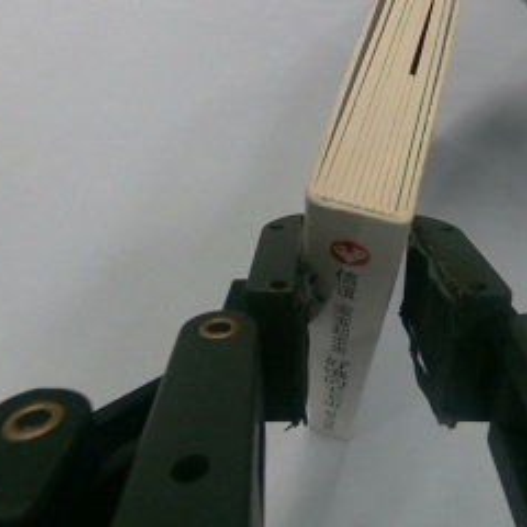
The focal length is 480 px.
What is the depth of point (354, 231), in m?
0.080
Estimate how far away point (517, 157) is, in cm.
26.1
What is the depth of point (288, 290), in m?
0.080
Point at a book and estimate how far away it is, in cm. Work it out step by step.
Location: (378, 209)
Opposite edges: (305, 197), (412, 223)
Span in pixels = √((412 − 305)² + (223 − 197)²) = 110 px
Real span ≈ 1.8 cm
Distance from the camera = focal length × real span / span in pixels = 480 × 1.8 / 110 = 7.9 cm
